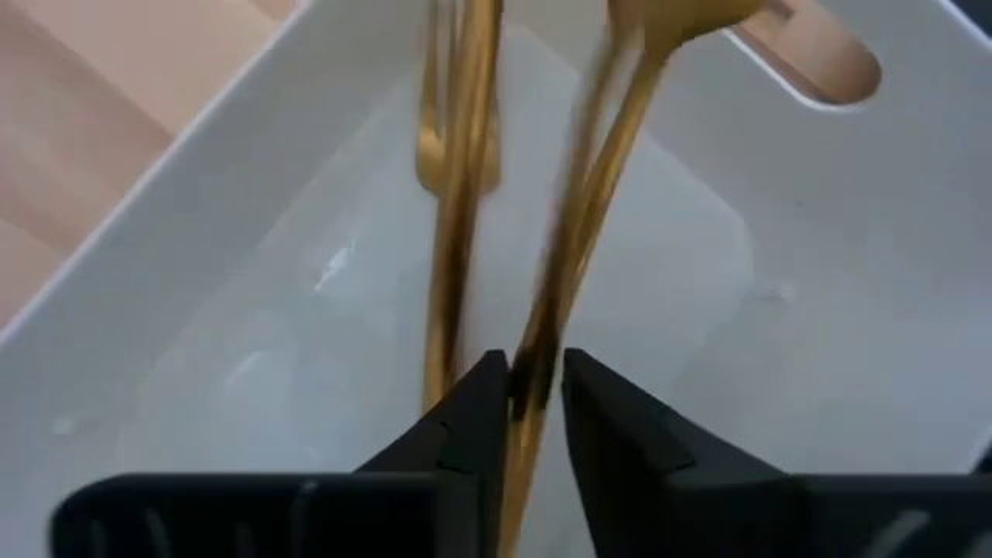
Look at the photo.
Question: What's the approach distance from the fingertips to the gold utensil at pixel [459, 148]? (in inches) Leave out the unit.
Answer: 2.2

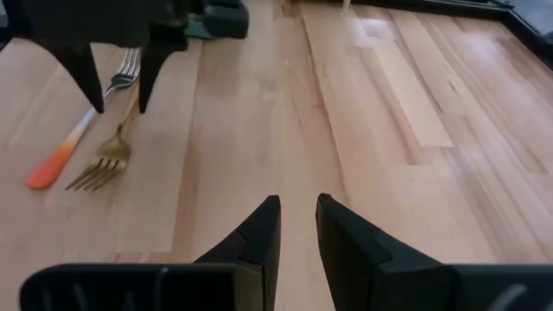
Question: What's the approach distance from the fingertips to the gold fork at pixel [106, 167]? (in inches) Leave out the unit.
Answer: 4.3

